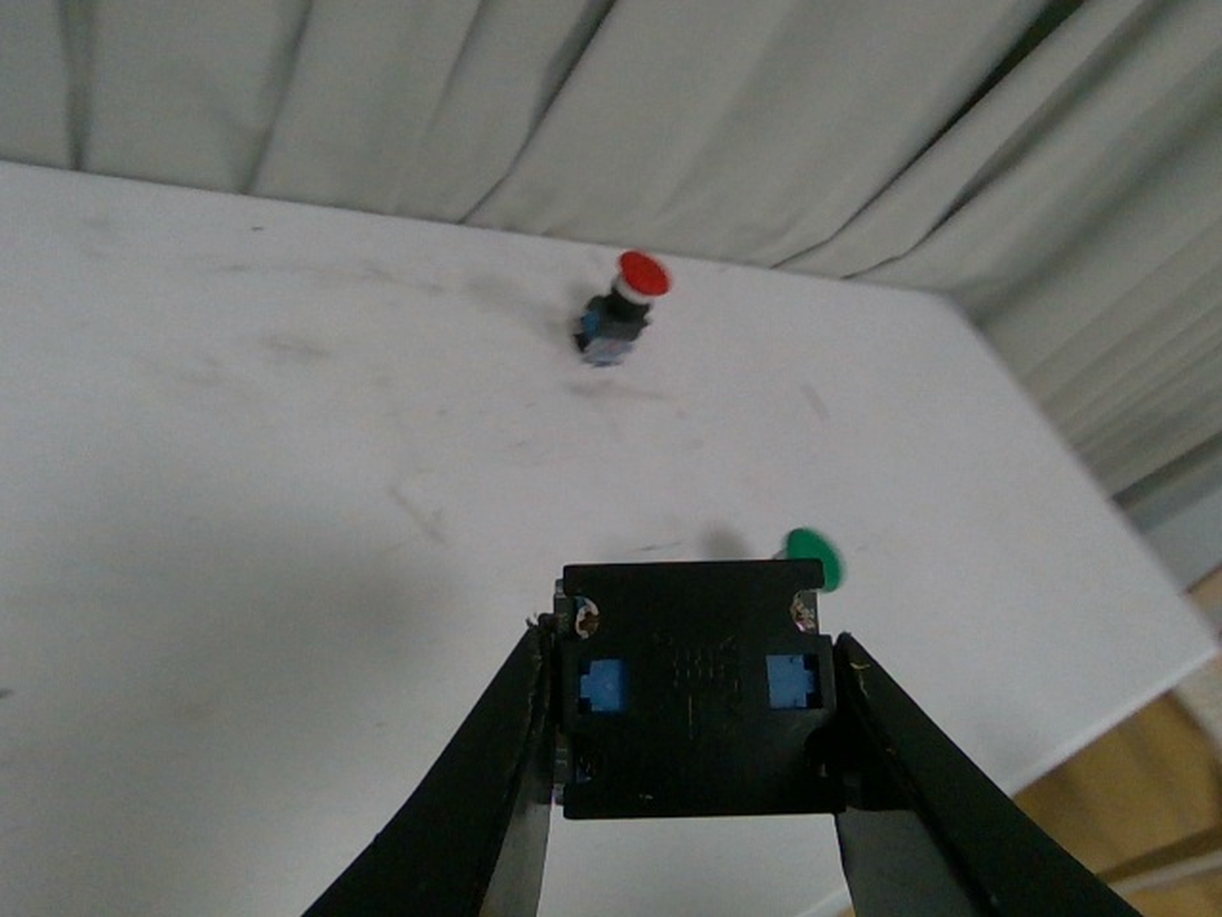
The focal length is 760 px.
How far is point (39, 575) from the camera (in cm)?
28.7
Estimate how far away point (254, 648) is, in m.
0.311
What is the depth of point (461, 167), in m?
0.486
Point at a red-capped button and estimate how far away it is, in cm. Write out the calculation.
Location: (642, 272)
Edge pixels: (624, 254), (663, 293)
Size in the image = √((663 − 624)² + (293 − 254)²) = 55 px
Physical size ≈ 3.5 cm
Depth = focal length × physical size / size in the image = 760 × 3.5 / 55 = 48.4 cm
